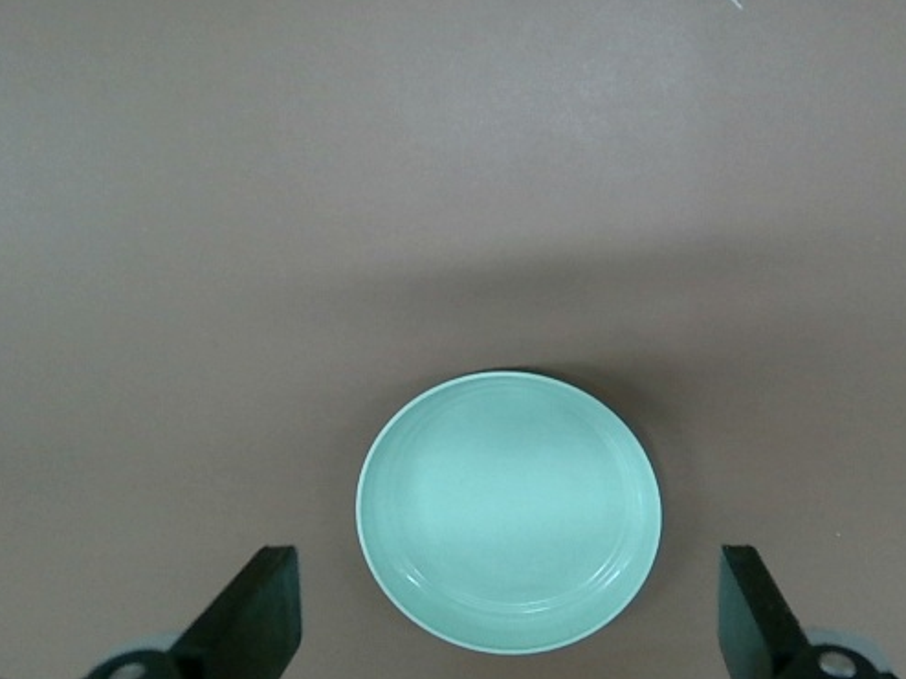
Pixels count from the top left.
tcp to the green plate @ column 507, row 503 along the approach axis, how far
[A] 0.77m
[B] 1.22m
[C] 0.30m
[D] 0.48m
Answer:
[C] 0.30m
left or right of the gripper, the green plate @ column 507, row 503?
[A] right
[B] left
Answer:
[B] left
